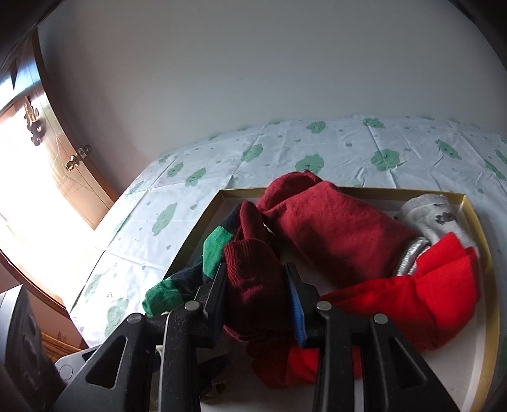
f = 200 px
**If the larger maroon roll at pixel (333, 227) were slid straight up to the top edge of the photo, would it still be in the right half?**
yes

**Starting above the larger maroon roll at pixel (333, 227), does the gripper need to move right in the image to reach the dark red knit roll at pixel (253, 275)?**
no

